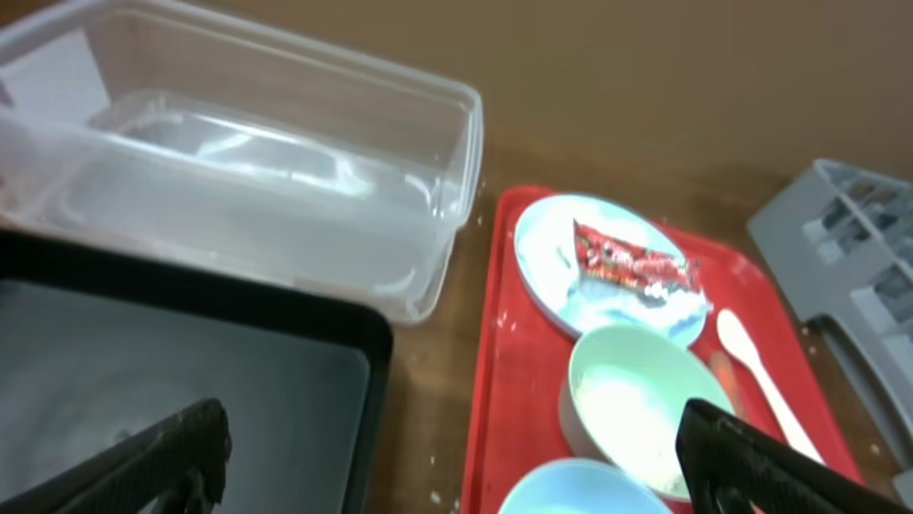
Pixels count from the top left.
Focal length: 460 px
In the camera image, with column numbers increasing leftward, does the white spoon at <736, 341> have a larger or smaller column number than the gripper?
smaller
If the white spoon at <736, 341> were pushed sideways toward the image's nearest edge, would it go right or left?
right
